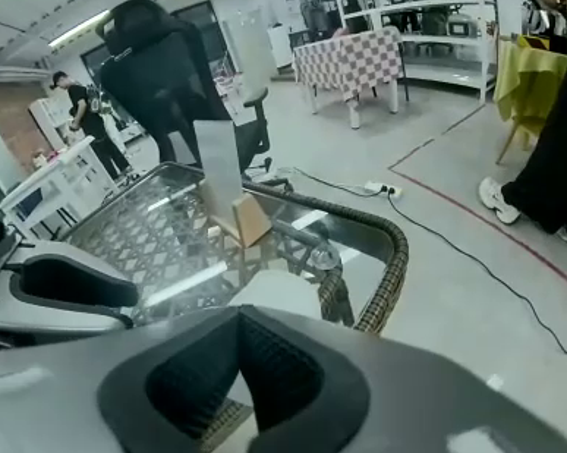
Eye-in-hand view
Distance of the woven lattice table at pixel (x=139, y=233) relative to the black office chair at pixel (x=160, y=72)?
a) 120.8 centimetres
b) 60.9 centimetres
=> b
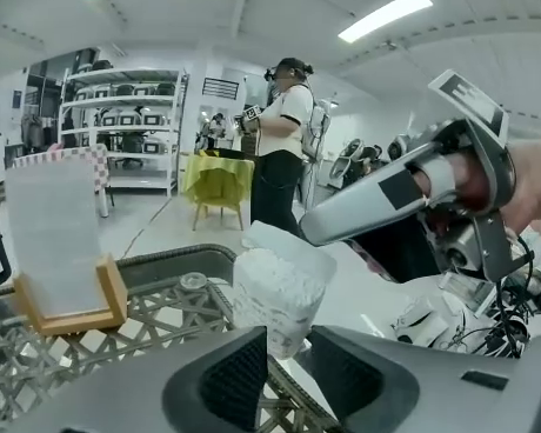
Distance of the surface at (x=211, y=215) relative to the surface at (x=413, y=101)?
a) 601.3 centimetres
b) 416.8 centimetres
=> b
